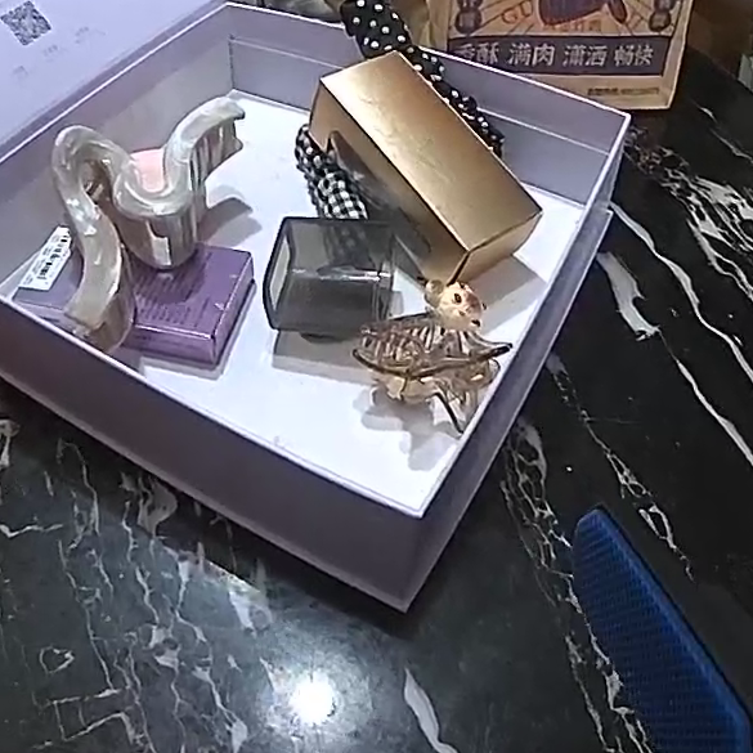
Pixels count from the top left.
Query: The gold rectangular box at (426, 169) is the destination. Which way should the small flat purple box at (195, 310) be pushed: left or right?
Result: Right
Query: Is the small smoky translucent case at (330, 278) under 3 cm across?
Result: No
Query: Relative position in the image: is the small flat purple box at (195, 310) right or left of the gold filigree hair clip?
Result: Left
